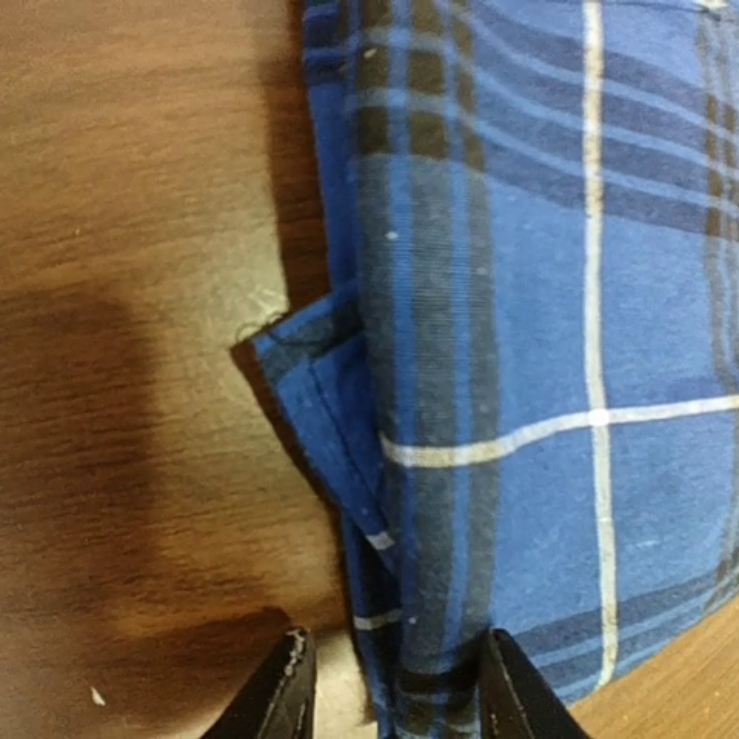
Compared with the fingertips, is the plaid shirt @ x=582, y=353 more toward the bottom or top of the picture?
top
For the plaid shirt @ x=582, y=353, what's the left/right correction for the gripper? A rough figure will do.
right 4 centimeters
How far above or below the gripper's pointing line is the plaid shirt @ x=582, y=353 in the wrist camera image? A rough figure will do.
up 5 centimeters
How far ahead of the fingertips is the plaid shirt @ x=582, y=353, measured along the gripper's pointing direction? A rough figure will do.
roughly 3 centimeters
